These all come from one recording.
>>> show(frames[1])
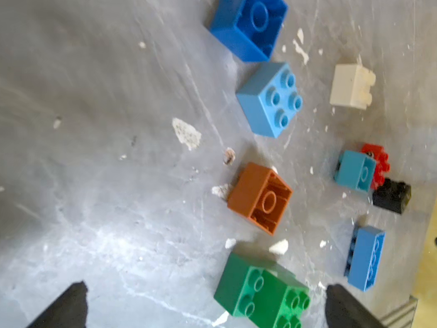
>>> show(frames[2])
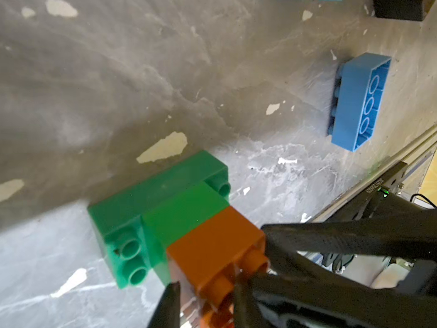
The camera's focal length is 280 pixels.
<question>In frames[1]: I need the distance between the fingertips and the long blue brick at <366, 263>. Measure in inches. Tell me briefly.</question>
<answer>The gap is 11.6 inches.</answer>
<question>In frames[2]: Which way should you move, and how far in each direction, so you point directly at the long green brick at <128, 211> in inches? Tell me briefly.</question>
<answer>Correction is 1.2 inches to the left and 0.5 inches up.</answer>
